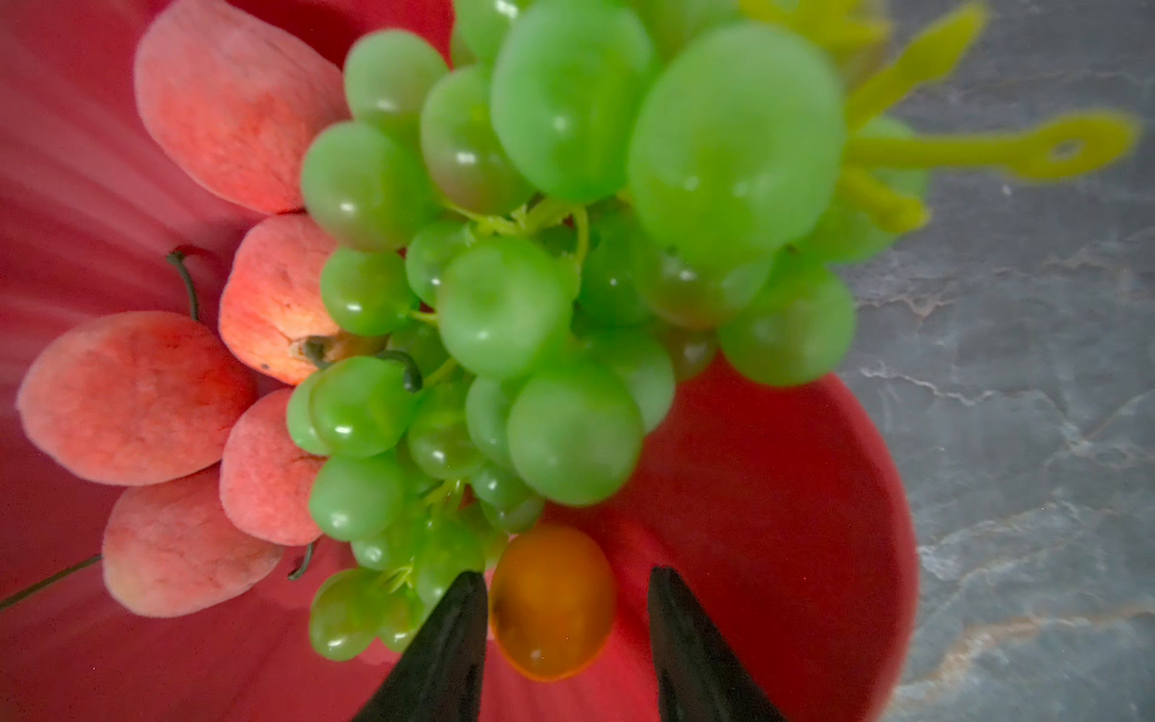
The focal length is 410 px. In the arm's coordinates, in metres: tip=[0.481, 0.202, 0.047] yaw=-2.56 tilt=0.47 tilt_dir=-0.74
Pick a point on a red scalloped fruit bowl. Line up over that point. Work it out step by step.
Red scalloped fruit bowl: at (764, 500)
Spot straight below the gripper: (580, 536)
Gap right in the picture ≈ 0.043 m
Gap up in the picture ≈ 0.022 m
Picture right, in the arm's axes = (cos(yaw), sin(yaw)) = (cos(-2.56), sin(-2.56)) = (-0.836, -0.549)
Picture up, in the arm's axes = (-sin(yaw), cos(yaw)) = (0.549, -0.836)
Move = gap right × picture right + gap up × picture up = 0.043 × (-0.836, -0.549) + 0.022 × (0.549, -0.836) = (-0.024, -0.042) m
Goal = tip + move = (0.481, 0.202) + (-0.024, -0.042) = (0.457, 0.160) m
Distance to move = √((-0.024)² + (-0.042)²) = 0.048 m
Already lined up (within 0.02 m)? 0.048 ≥ 0.02, so no
